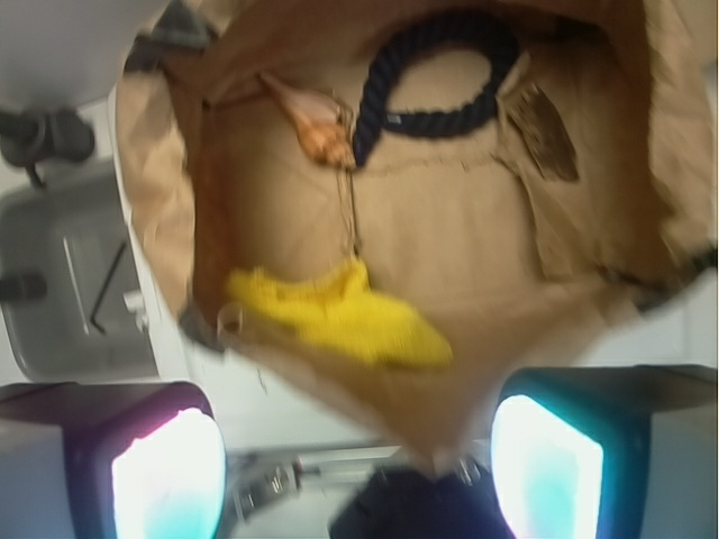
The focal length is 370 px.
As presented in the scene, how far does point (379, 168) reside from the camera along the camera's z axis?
0.27 m

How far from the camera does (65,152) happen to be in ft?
1.00

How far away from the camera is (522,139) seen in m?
0.24

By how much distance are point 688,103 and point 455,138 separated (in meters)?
0.14

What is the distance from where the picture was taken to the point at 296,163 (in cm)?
27.7

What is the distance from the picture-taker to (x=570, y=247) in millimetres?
246

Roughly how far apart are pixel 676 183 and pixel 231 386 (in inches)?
11.74

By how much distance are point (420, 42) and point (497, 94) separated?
0.06 meters

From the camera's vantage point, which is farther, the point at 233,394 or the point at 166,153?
the point at 233,394

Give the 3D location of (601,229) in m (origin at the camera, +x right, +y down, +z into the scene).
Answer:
(0.174, -0.030, 0.239)

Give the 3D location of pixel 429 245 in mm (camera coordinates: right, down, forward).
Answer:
(64, -21, 269)

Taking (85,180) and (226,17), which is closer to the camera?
(226,17)

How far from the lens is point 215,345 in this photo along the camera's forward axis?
0.553 feet

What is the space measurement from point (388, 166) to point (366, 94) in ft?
0.17

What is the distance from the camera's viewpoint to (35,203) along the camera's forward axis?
348mm

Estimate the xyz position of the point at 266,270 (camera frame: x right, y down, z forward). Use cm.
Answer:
(-5.6, -0.4, 27.9)

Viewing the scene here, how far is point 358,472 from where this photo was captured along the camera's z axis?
0.27 meters

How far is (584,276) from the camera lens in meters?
0.24

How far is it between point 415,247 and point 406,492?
0.572 ft

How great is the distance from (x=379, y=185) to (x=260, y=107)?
0.11 m

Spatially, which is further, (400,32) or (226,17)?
(400,32)
